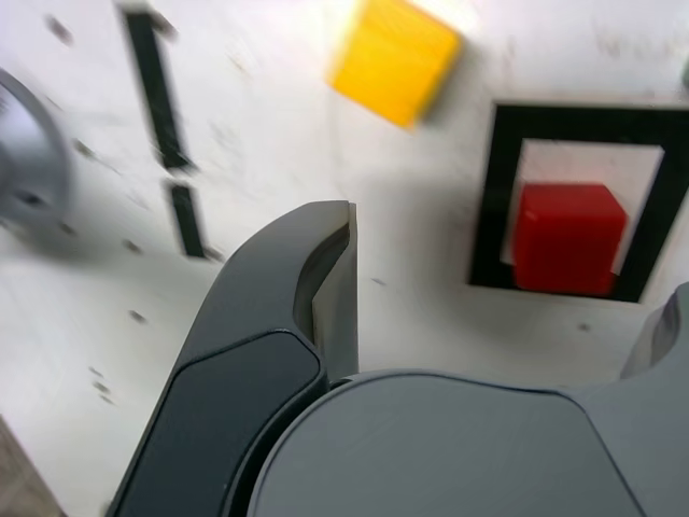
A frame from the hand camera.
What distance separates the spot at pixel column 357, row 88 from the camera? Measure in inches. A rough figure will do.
7 in, roughly.
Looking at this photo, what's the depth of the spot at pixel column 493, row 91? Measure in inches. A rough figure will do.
Somewhere near 8 in.
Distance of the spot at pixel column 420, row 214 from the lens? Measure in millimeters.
Maybe 235 mm.
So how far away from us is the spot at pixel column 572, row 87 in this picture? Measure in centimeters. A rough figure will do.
That's 19 cm.
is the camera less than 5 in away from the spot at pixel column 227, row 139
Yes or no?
no
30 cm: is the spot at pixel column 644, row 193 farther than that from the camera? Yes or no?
no
